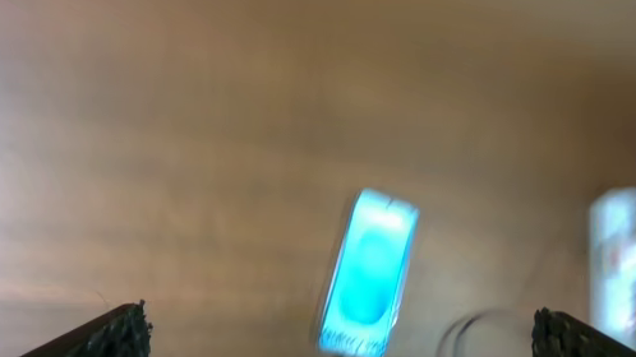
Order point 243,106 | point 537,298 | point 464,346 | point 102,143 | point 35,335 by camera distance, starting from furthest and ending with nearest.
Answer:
point 537,298, point 464,346, point 243,106, point 102,143, point 35,335

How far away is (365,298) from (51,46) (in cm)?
34.2

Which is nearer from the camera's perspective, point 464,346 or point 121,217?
point 121,217

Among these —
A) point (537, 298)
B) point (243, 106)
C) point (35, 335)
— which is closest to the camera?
point (35, 335)

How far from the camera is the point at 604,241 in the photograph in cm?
51.0

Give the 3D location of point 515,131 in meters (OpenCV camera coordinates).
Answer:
(0.250, -0.059, 0.507)

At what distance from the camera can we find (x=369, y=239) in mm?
406

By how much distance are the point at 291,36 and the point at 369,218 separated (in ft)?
0.647

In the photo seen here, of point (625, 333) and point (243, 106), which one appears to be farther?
point (625, 333)

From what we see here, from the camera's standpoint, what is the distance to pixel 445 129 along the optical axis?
0.467m

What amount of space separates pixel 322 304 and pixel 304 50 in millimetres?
248

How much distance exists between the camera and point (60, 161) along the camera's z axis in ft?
1.082

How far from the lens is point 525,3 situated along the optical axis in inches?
19.64

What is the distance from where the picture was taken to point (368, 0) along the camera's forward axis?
0.456m

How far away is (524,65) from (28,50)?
53.6 centimetres

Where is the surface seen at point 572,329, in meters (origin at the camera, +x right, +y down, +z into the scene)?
(0.053, 0.031, 0.081)

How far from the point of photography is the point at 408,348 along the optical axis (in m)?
0.406

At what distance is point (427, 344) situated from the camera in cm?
41.5

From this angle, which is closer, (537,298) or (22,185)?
(22,185)

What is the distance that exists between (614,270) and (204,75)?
52.8 centimetres

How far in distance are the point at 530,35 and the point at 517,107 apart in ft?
0.375

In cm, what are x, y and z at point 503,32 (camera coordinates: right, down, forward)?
(24.4, -19.2, 52.5)

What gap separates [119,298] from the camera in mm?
328
